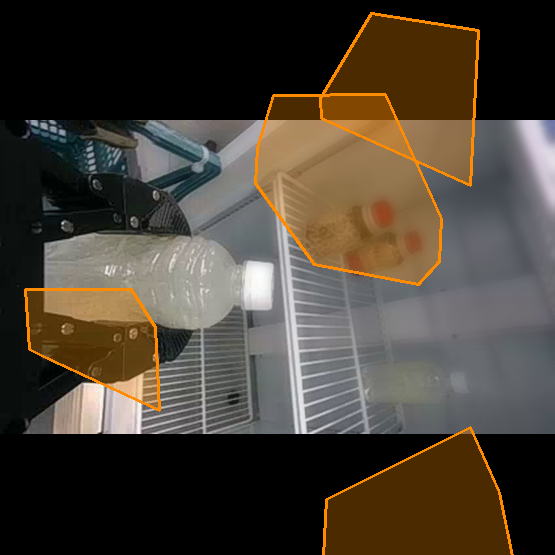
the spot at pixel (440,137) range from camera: 42.3 cm.
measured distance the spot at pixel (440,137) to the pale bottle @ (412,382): 37.2 cm.
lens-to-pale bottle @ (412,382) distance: 43.0 cm.
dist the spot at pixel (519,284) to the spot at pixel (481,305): 6.7 cm.
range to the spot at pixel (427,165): 48.5 cm.
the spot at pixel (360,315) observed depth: 65.8 cm.
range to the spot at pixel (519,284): 48.6 cm.
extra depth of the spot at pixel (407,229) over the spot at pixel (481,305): 12.8 cm.
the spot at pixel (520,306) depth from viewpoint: 48.1 cm.
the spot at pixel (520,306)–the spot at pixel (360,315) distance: 28.9 cm.
